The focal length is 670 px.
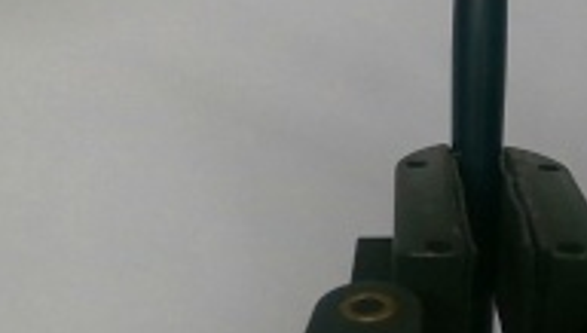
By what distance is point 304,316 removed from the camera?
6.24 inches

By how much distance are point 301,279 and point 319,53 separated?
0.066m

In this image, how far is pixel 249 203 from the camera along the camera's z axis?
17.5 centimetres

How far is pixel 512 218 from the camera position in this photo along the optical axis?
79 millimetres

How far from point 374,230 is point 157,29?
0.092m

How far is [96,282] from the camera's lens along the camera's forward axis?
17.5 cm

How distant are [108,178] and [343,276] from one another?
0.070m

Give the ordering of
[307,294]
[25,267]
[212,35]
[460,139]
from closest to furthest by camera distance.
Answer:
[460,139], [307,294], [25,267], [212,35]

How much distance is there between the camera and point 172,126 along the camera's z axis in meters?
0.191

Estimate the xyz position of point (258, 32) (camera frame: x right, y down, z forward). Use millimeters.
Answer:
(-9, -39, 199)

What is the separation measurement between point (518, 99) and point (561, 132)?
15 mm

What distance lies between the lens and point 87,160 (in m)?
0.192

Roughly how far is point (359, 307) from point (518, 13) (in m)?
0.142

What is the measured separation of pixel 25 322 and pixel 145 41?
8.4cm

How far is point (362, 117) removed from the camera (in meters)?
0.179

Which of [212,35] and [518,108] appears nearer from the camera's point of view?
[518,108]

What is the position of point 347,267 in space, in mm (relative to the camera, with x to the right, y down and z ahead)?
(13, 24, 161)

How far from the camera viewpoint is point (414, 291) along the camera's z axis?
69mm

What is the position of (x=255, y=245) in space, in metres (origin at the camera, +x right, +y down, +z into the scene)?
(-0.009, 0.020, 0.169)

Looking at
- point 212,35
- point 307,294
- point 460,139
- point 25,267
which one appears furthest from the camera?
point 212,35

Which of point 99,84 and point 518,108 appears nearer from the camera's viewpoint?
point 518,108

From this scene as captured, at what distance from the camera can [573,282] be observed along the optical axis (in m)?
0.065

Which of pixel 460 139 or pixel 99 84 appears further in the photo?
pixel 99 84
